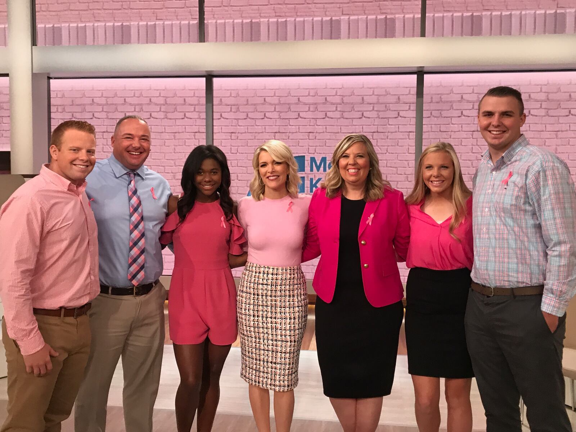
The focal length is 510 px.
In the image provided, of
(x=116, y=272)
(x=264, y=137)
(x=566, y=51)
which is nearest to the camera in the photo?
(x=116, y=272)

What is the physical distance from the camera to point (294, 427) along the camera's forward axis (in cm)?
313

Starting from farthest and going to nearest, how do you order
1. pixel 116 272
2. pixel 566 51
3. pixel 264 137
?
pixel 264 137 → pixel 566 51 → pixel 116 272

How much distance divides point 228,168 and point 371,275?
926mm

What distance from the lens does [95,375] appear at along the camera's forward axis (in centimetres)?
251

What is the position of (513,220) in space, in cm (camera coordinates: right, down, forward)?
(94, 2, 213)

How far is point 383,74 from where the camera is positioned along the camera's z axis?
5.80 m

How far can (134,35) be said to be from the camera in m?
6.07

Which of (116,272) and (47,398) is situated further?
(116,272)

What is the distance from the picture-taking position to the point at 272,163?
8.55 ft

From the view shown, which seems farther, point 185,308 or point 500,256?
point 185,308

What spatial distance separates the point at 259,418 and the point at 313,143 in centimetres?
391

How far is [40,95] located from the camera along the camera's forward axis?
6.13 meters

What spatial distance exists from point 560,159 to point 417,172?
647mm

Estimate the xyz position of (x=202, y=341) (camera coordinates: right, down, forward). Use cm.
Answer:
(-43, 63, 259)

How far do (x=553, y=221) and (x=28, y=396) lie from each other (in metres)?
2.21

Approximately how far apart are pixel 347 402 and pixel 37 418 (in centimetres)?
142

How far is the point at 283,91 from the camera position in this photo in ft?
19.8

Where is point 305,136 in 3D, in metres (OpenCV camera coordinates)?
(0.20, -0.94, 6.07)

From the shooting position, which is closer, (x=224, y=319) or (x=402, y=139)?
(x=224, y=319)

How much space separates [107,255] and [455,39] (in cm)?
434

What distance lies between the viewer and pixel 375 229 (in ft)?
8.08

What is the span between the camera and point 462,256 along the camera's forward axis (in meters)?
2.37
